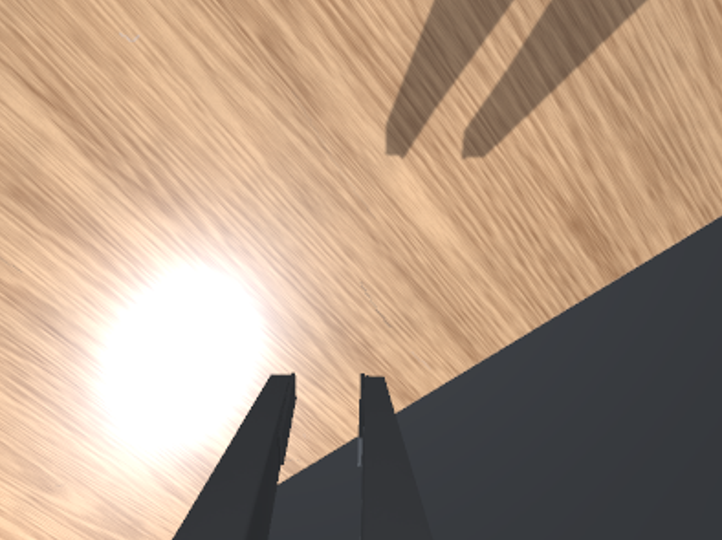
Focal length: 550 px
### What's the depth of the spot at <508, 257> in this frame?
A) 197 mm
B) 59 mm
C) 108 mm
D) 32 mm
A) 197 mm

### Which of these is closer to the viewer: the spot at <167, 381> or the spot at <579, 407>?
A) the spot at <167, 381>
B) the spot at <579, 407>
A) the spot at <167, 381>

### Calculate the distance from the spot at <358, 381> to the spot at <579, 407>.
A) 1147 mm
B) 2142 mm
A) 1147 mm

